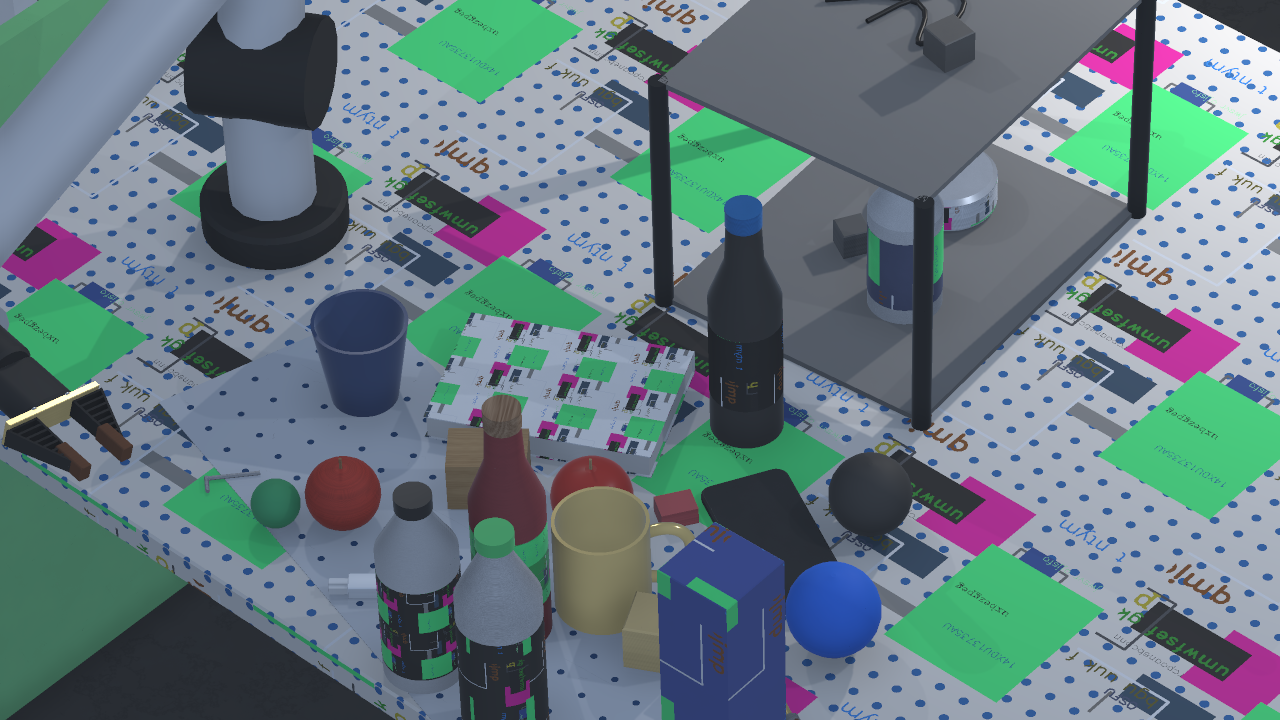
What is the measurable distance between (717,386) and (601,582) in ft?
0.782

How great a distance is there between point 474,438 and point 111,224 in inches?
17.95

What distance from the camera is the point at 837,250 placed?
4541 millimetres

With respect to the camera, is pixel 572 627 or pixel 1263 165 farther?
pixel 1263 165

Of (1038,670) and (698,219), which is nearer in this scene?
(1038,670)

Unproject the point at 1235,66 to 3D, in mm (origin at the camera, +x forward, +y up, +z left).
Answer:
(4715, 255, -518)

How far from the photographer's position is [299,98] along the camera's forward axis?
14.524ft

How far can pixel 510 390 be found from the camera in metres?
4.397

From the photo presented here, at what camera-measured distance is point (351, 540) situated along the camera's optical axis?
4306 mm

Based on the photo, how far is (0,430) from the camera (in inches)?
173.70

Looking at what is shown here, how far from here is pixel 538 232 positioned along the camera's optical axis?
4576mm

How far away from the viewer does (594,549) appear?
4260 millimetres

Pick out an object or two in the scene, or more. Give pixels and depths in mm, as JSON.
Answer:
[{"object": "cube", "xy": [850, 235], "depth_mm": 4517}]

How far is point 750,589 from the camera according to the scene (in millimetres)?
3961

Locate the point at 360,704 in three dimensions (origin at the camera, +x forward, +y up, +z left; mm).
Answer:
(5034, -320, 259)

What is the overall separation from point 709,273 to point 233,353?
40.2 centimetres

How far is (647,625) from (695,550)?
18.9 cm
